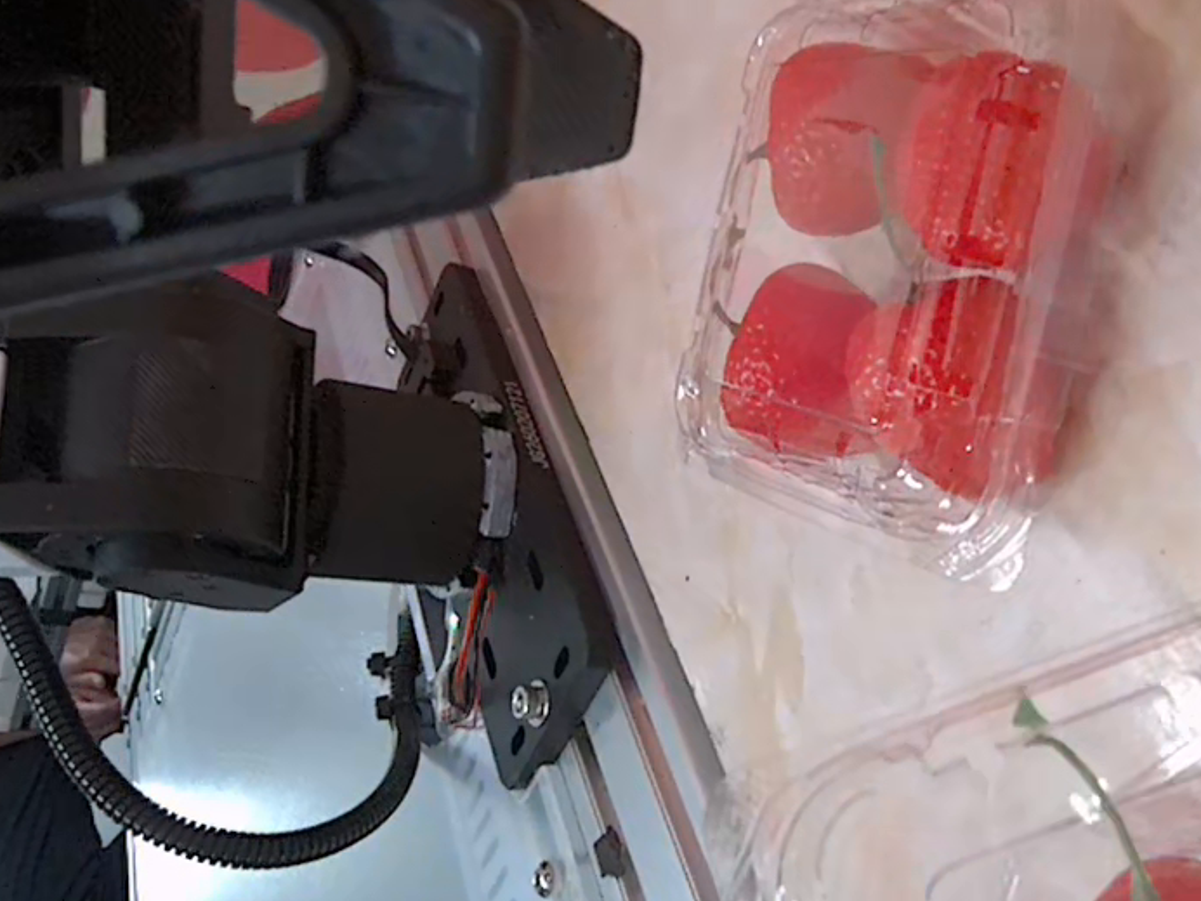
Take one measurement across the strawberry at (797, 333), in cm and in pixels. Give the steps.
Actual span ~ 3.9 cm
Endpoints: (792, 454), (800, 263)
Span in pixels = sqrt((800 - 792)**2 + (454 - 263)**2) = 191 px
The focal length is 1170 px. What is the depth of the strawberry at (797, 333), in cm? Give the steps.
Distance from the camera = focal length * actual span / span in pixels = 1170 * 3.9 / 191 = 23.9 cm
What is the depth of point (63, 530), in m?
0.290
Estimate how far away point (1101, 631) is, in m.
0.216
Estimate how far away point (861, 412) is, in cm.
23.2
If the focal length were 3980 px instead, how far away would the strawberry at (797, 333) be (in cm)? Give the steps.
Distance from the camera = focal length * actual span / span in pixels = 3980 * 3.9 / 191 = 81.3 cm
